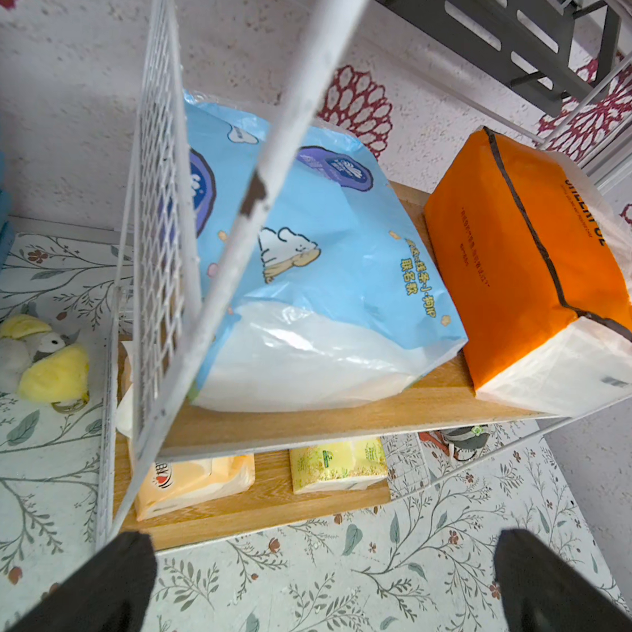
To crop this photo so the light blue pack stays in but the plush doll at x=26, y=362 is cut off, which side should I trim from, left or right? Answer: left
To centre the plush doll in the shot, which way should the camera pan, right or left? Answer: left
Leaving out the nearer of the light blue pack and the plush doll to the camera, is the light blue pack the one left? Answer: no
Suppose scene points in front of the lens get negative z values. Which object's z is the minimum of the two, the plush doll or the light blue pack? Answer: the plush doll
